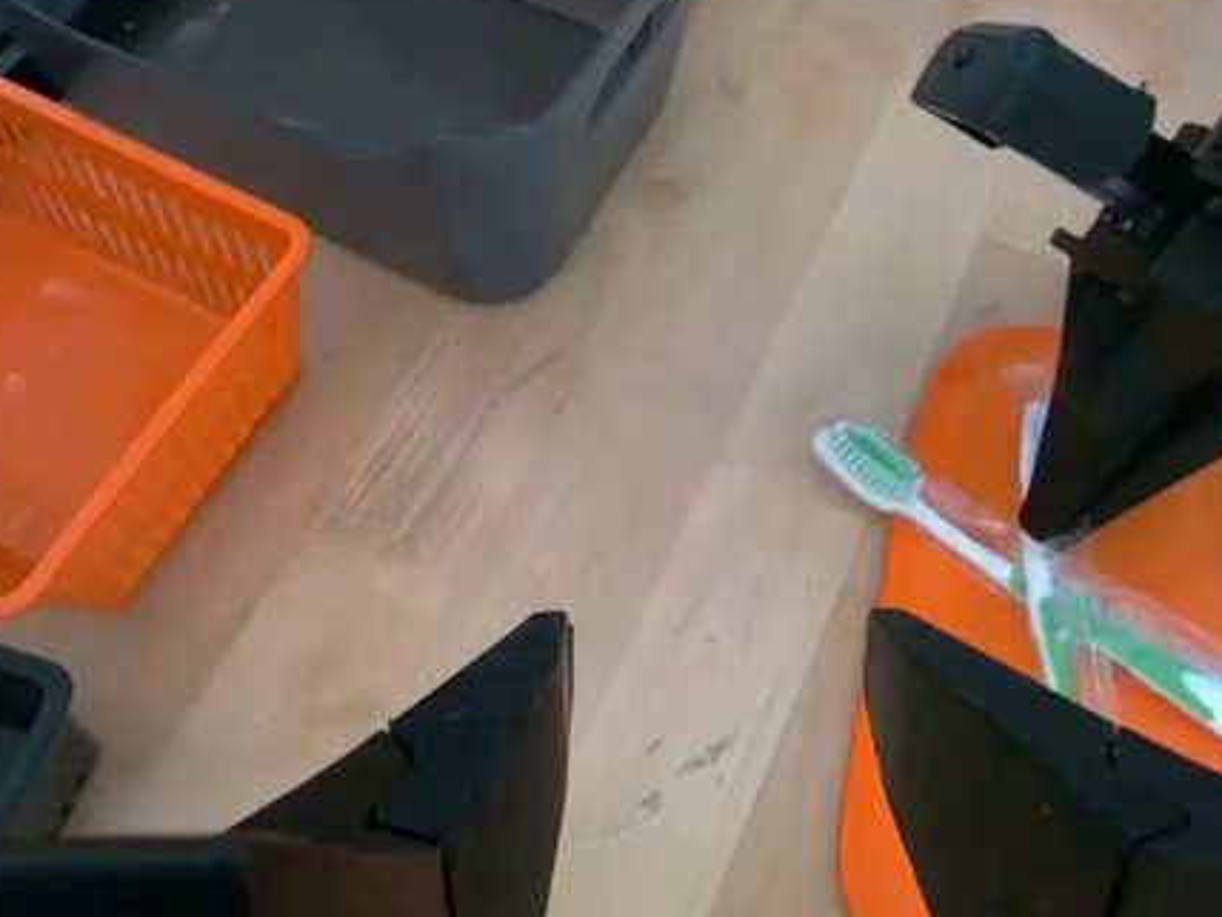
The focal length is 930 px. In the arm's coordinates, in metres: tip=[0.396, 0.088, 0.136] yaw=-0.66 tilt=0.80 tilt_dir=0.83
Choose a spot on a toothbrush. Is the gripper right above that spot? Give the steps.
Toothbrush: at (863, 455)
Where the gripper would land: (628, 792)
Gap right in the picture ≈ 0.067 m
Gap up in the picture ≈ 0.091 m
Picture right, in the arm's axes = (cos(yaw), sin(yaw)) = (cos(-0.66), sin(-0.66)) = (0.790, -0.613)
Picture up, in the arm's axes = (-sin(yaw), cos(yaw)) = (0.613, 0.790)
Move = gap right × picture right + gap up × picture up = 0.067 × (0.790, -0.613) + 0.091 × (0.613, 0.790) = (0.109, 0.031) m
Goal = tip + move = (0.396, 0.088) + (0.109, 0.031) = (0.505, 0.119) m
Length of the move = √(0.109² + 0.031²) = 0.113 m
Lined up (within 0.02 m)? 0.113 ≥ 0.02, so no
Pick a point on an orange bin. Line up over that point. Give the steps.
Orange bin: at (1, 295)
Where the gripper would land: (628, 792)
Gap right in the picture ≈ -0.188 m
Gap up in the picture ≈ 0.140 m
Picture right, in the arm's axes = (cos(yaw), sin(yaw)) = (cos(-0.66), sin(-0.66)) = (0.790, -0.613)
Picture up, in the arm's axes = (-sin(yaw), cos(yaw)) = (0.613, 0.790)
Move = gap right × picture right + gap up × picture up = -0.188 × (0.790, -0.613) + 0.140 × (0.613, 0.790) = (-0.063, 0.226) m
Goal = tip + move = (0.396, 0.088) + (-0.063, 0.226) = (0.333, 0.314) m
Length of the move = √((-0.063)² + 0.226²) = 0.235 m
Already lined up (within 0.02 m)? 0.235 ≥ 0.02, so no
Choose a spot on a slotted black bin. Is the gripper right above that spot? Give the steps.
Slotted black bin: at (426, 109)
Where the gripper would land: (628, 792)
Gap right in the picture ≈ -0.068 m
Gap up in the picture ≈ 0.220 m
Picture right, in the arm's axes = (cos(yaw), sin(yaw)) = (cos(-0.66), sin(-0.66)) = (0.790, -0.613)
Picture up, in the arm's axes = (-sin(yaw), cos(yaw)) = (0.613, 0.790)
Move = gap right × picture right + gap up × picture up = -0.068 × (0.790, -0.613) + 0.220 × (0.613, 0.790) = (0.081, 0.215) m
Goal = tip + move = (0.396, 0.088) + (0.081, 0.215) = (0.477, 0.303) m
Length of the move = √(0.081² + 0.215²) = 0.230 m
Lined up (within 0.02 m)? 0.230 ≥ 0.02, so no
